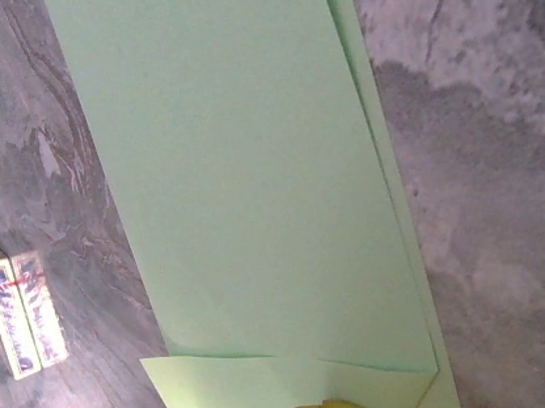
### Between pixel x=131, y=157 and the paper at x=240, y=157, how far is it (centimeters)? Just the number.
5.0

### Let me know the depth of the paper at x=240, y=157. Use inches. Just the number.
3.7

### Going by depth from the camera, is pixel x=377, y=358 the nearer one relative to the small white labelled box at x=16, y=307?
Yes

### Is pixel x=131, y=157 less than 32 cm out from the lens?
Yes

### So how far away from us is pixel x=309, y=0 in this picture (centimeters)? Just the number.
7.1

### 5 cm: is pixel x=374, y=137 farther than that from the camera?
Yes

